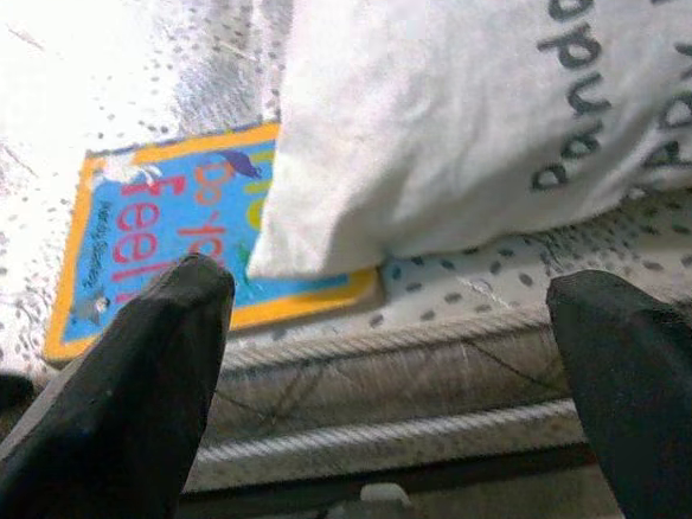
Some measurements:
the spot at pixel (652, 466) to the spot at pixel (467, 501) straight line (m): 0.593
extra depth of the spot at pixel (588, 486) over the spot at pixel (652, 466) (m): 0.504
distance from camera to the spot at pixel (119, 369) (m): 0.061
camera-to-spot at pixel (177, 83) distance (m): 0.421
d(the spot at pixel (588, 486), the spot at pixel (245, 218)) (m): 0.533
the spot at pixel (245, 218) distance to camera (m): 0.316
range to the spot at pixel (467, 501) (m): 0.586
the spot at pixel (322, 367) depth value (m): 0.269
